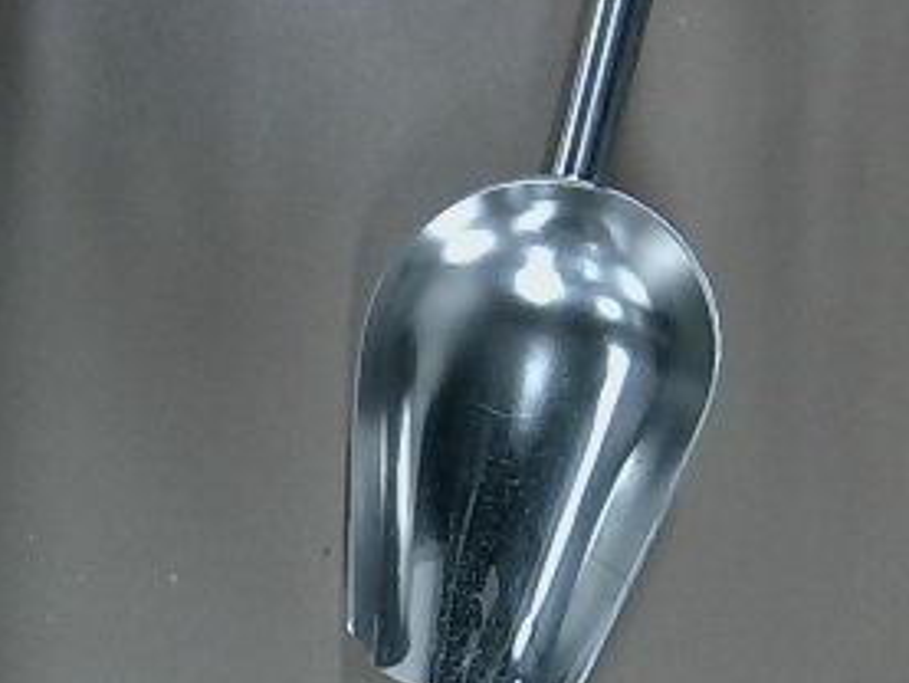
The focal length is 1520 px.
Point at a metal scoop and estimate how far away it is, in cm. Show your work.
Pixel: (539, 339)
Edges: (438, 218), (716, 327)
Span in the image = √((716 - 438)² + (327 - 218)²) = 299 px
Physical span ≈ 8.2 cm
Depth = focal length · physical span / span in the image = 1520 · 8.2 / 299 = 41.7 cm
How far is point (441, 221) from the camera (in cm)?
41.7
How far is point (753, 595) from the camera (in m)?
0.455
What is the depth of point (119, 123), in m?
0.453
